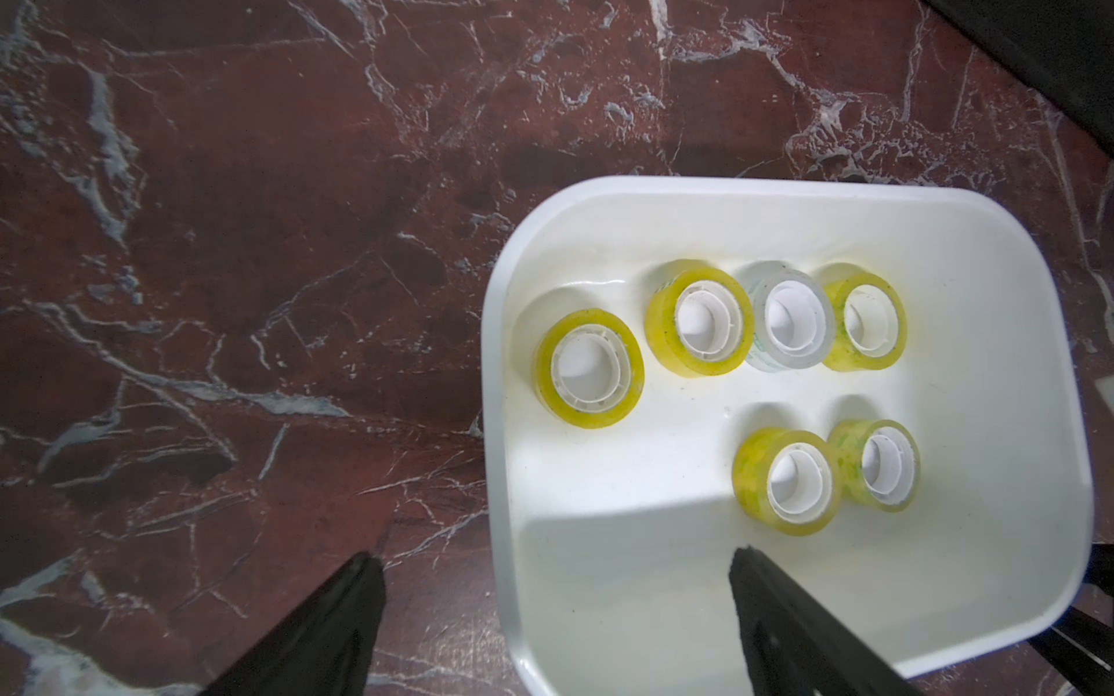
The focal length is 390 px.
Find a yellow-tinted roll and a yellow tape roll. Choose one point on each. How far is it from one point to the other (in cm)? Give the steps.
Yellow-tinted roll: at (868, 308), depth ≈ 20.9 cm
Yellow tape roll: at (787, 482), depth ≈ 20.3 cm
Offset in the image plane ≈ 9.7 cm
Depth offset = 20.9 − 20.3 = 0.6 cm
Straight-line distance = √(offset in the image plane² + depth offset²) = √(9.7² + 0.6²) = 9.7 cm
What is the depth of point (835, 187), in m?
0.147
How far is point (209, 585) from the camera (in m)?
0.148
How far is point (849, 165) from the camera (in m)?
0.237
